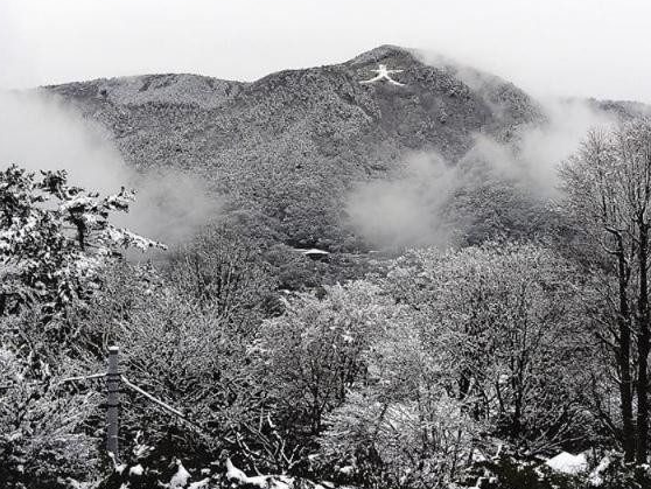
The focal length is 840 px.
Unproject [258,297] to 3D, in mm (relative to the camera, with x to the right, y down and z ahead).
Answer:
(-2853, 2333, 37826)

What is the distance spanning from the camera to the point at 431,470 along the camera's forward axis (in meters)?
16.6

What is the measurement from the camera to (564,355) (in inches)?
923

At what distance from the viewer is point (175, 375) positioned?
86.4 ft

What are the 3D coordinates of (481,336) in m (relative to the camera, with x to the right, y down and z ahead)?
(4.91, 2.90, 25.89)

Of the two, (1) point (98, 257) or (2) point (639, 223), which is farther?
(1) point (98, 257)

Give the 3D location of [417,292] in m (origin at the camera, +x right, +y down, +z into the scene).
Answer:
(4.20, 2.17, 37.60)

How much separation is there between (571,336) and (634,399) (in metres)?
3.50

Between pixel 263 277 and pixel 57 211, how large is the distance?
1648cm

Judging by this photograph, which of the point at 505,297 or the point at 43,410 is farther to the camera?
the point at 505,297

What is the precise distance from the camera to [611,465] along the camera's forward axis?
7.28 metres

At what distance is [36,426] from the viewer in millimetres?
14668

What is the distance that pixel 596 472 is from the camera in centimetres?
728

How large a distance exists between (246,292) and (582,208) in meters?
18.8

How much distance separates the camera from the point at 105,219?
1047 inches

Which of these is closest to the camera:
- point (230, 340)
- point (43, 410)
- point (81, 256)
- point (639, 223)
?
point (43, 410)

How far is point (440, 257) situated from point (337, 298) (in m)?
9.80

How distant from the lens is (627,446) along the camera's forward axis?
1837cm

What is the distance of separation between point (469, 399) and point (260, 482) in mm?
16190

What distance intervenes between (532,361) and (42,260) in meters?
13.9

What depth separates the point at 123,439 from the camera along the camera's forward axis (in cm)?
2093

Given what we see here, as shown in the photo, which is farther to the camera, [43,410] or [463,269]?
[463,269]

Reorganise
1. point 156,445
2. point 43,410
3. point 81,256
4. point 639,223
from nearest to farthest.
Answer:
point 156,445 < point 43,410 < point 639,223 < point 81,256
